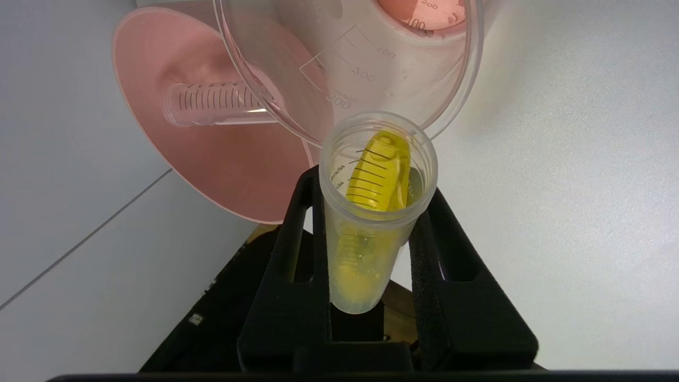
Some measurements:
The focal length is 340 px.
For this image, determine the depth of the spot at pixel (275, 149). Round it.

0.28 meters

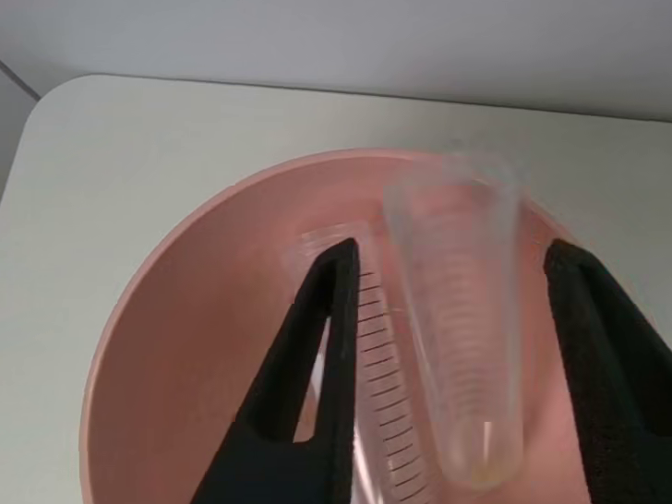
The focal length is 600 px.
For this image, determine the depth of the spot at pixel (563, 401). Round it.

0.18 meters

